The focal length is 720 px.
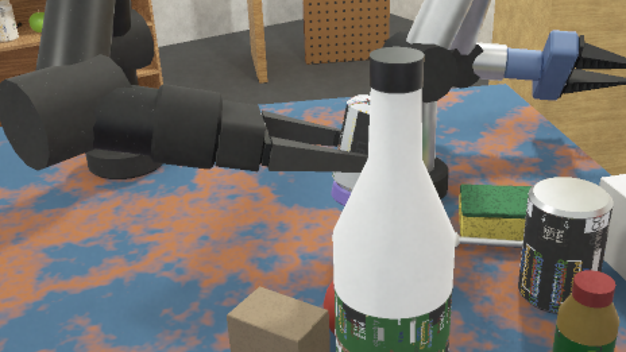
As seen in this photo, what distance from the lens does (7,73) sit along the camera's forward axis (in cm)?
230.6

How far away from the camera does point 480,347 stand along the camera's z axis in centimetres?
62.5

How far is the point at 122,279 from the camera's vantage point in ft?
2.435

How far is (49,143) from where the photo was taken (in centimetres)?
57.3

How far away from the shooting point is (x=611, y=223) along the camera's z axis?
0.711 meters

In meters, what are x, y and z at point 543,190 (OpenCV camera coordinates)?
(0.209, 0.013, 0.645)

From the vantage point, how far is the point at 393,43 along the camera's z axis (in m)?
0.809

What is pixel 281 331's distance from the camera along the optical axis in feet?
1.847

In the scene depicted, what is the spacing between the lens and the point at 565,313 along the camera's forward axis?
1.763ft

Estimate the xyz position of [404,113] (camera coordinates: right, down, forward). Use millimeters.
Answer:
(50, -34, 395)

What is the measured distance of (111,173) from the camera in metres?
0.936
